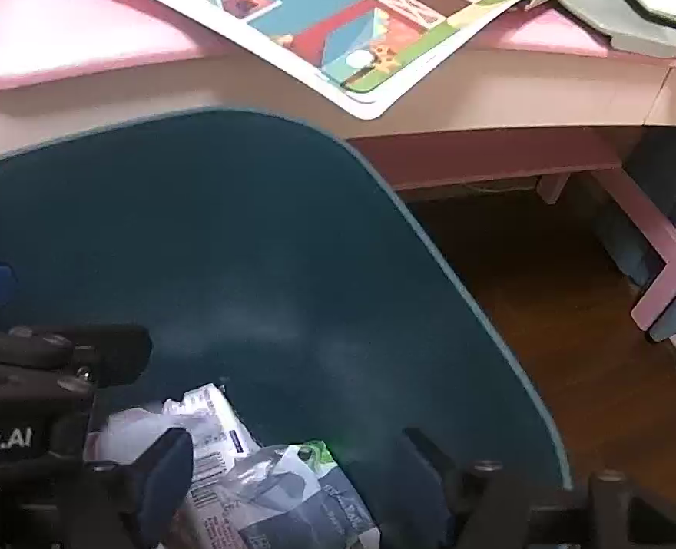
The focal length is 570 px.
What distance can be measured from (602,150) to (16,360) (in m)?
1.343

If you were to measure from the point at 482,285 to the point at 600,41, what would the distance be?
0.844m

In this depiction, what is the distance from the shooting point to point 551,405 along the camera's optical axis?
102.4cm

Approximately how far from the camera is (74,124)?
0.960 ft

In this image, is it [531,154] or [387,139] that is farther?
[531,154]

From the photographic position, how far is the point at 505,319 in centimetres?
114.8

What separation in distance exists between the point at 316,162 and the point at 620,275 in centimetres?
126.1

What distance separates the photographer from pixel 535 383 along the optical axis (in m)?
1.052

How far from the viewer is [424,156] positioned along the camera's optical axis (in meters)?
1.058

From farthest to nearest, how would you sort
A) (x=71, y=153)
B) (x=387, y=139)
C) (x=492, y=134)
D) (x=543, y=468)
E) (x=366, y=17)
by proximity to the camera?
1. (x=492, y=134)
2. (x=387, y=139)
3. (x=366, y=17)
4. (x=71, y=153)
5. (x=543, y=468)

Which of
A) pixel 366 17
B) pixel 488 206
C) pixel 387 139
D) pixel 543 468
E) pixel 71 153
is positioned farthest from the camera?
pixel 488 206

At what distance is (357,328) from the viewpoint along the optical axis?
0.258m

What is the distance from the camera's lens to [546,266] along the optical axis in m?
1.263

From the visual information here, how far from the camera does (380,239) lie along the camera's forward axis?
0.219m

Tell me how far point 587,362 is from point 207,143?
3.516 feet

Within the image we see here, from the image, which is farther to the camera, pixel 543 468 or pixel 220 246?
pixel 220 246

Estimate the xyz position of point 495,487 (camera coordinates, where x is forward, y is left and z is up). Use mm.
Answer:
(86, -26, -34)

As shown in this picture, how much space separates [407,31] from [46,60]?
185 millimetres

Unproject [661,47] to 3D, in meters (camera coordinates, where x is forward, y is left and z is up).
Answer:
(0.397, -0.272, 0.192)

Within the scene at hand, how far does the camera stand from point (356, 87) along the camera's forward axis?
243 mm

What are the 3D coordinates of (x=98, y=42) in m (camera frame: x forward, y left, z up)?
(0.265, 0.123, 0.124)

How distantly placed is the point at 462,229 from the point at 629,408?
21.59 inches

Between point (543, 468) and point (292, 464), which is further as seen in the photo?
point (292, 464)
